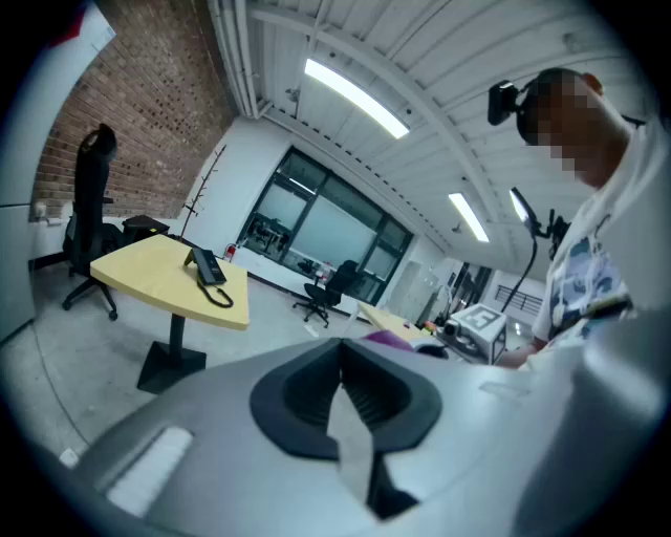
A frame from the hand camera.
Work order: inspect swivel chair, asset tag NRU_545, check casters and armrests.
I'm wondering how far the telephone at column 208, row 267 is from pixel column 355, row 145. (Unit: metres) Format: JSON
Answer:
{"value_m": 2.70}
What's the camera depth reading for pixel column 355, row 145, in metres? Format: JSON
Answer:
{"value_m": 2.22}
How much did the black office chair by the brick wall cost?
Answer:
Can't tell from the photo
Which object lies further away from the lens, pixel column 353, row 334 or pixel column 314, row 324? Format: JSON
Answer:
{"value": "pixel column 353, row 334"}
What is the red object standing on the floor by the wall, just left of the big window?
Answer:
A fire extinguisher
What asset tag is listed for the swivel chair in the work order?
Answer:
NRU_545
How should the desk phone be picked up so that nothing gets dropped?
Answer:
Hold the base and handset together, and keep the coiled cord from snagging.
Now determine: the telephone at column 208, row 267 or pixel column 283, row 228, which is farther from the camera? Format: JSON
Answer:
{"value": "pixel column 283, row 228"}
